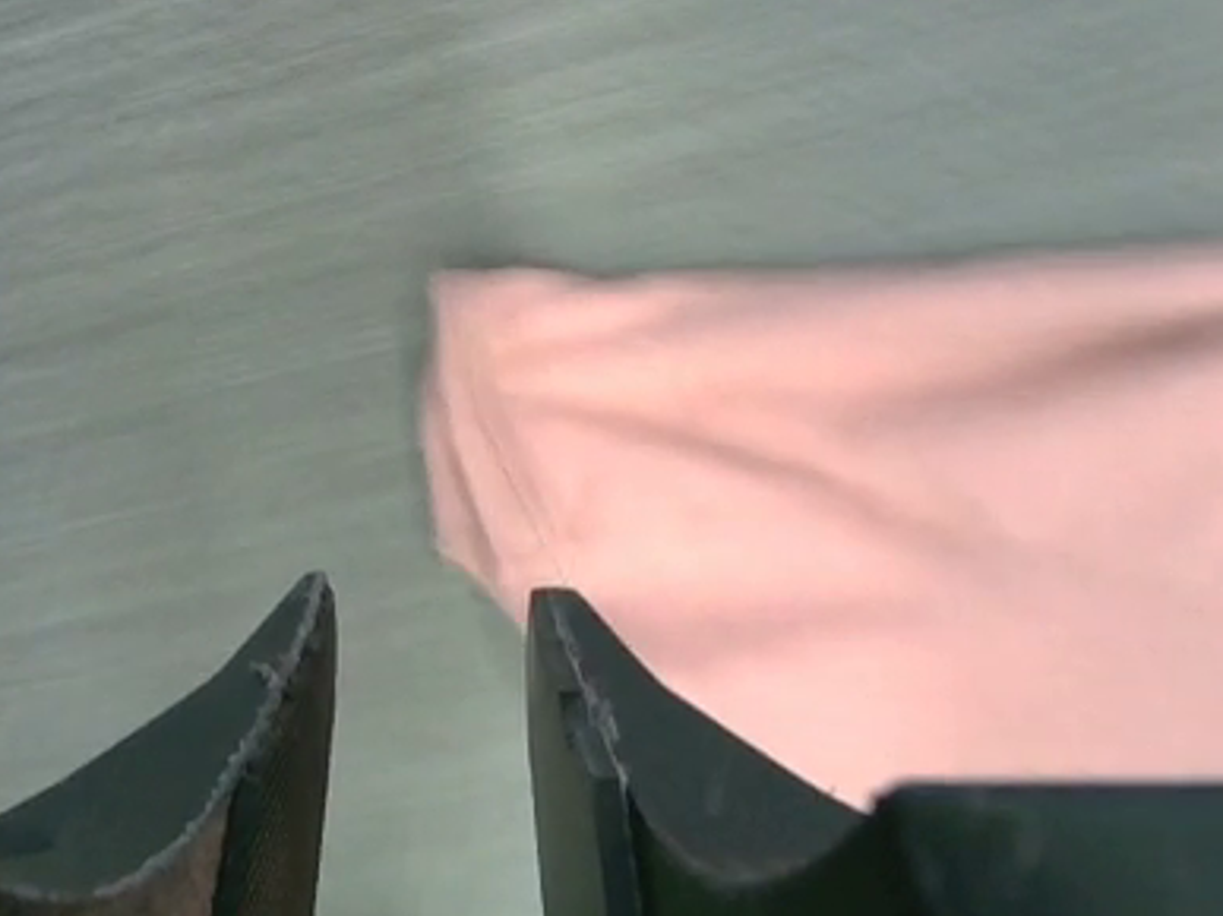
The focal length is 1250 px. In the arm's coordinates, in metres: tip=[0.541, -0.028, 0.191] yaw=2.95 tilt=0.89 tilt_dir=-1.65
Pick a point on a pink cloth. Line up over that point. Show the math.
Pink cloth: pixel (1050, 516)
Going straight down, the gripper lands at: (539, 523)
Offset right in the image ≈ 0.126 m
Offset up in the image ≈ 0.003 m
Image right, in the arm's axes = (cos(yaw), sin(yaw)) = (cos(2.95), sin(2.95)) = (-0.982, 0.190)
Image up, in the arm's axes = (-sin(yaw), cos(yaw)) = (-0.190, -0.982)
Move = offset right × image right + offset up × image up = 0.126 × (-0.982, 0.190) + 0.003 × (-0.190, -0.982) = (-0.124, 0.021) m
New position = tip + move = (0.541, -0.028) + (-0.124, 0.021) = (0.417, -0.007) m
Distance to move = √((-0.124)² + 0.021²) = 0.126 m
Lined up already (within 0.02 m)? 0.126 ≥ 0.02, so no
